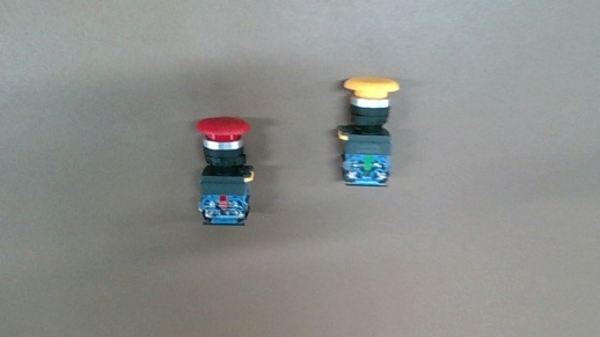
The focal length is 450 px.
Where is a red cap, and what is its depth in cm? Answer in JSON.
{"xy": [222, 130], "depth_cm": 31.0}
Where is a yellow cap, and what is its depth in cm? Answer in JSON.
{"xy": [366, 87], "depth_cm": 31.2}
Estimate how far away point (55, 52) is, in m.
0.317
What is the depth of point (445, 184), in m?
0.370
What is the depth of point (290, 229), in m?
0.377
